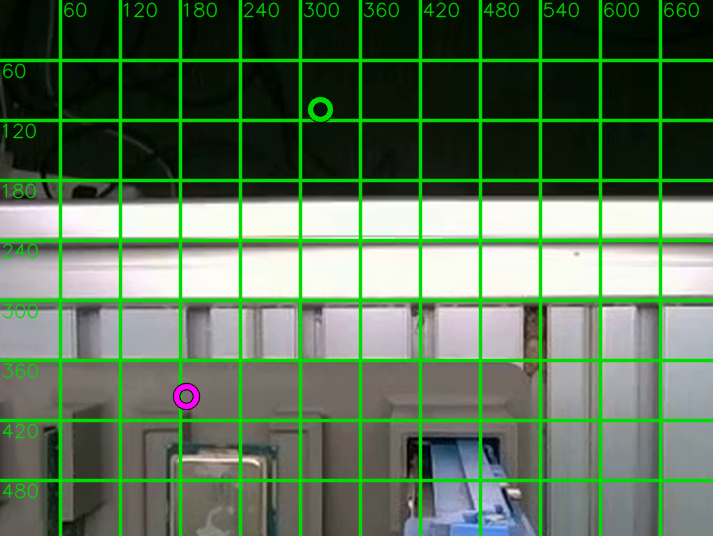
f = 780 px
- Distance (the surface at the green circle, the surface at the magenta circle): 90cm
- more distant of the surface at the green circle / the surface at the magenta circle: the surface at the green circle
